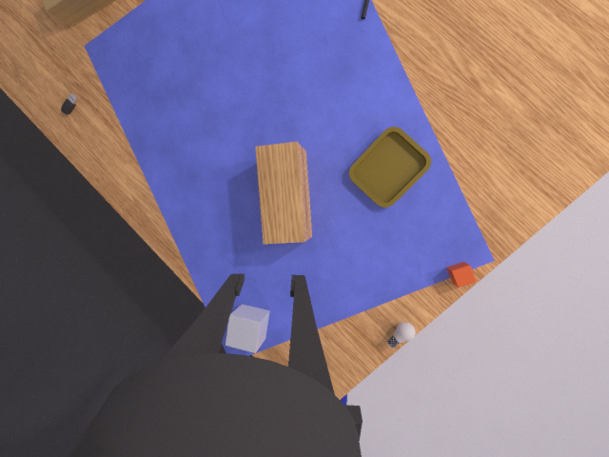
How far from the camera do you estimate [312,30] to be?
0.403 m

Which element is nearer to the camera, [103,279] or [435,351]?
[103,279]

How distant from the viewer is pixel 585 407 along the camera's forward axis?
106.5cm

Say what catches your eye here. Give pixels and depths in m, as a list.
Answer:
- bulb (402, 334): 0.390 m
- block (284, 192): 0.363 m
- cube (247, 327): 0.405 m
- plug (68, 104): 0.474 m
- tray (389, 167): 0.395 m

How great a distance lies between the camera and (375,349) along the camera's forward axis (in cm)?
42.2

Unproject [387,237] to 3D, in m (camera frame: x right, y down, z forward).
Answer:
(0.118, 0.013, 0.406)

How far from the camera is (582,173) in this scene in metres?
0.357

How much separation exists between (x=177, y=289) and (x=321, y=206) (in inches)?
26.28

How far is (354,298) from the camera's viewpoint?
0.421m

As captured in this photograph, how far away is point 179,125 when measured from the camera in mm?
451

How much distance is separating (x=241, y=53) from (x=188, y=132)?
0.466 ft

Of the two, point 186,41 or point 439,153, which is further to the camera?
point 186,41

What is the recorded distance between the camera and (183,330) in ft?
2.562

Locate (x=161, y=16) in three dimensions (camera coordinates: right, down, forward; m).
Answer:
(-0.222, -0.328, 0.443)

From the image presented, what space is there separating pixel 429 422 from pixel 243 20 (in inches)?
57.75

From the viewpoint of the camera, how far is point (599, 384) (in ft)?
3.449

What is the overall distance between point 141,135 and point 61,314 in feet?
1.360

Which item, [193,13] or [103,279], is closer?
[193,13]
